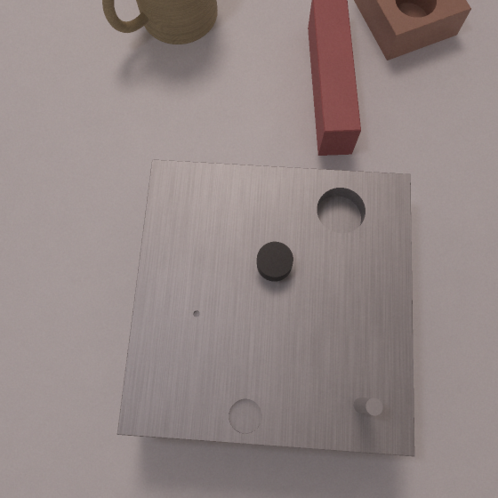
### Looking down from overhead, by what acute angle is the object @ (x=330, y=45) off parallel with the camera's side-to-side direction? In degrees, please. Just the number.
88

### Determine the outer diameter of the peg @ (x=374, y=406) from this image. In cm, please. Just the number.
1.0

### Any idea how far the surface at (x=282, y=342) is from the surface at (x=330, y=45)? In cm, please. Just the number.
26.7

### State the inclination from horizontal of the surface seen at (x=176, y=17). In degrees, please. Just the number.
90

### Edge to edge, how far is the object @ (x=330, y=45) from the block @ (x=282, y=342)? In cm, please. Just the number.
4.6

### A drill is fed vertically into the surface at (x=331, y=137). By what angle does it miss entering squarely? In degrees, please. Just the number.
90

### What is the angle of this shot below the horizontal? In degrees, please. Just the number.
74

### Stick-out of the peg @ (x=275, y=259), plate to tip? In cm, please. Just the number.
1.5

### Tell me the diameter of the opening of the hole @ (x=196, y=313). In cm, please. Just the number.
0.5

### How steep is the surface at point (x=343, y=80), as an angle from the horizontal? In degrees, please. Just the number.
0

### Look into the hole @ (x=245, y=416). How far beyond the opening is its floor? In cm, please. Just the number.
0.3

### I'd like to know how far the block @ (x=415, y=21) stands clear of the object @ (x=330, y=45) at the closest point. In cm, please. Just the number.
2.7

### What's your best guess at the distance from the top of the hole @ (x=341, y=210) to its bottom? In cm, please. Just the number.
1.8

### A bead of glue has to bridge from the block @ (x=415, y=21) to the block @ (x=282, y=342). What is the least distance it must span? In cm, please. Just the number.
15.1

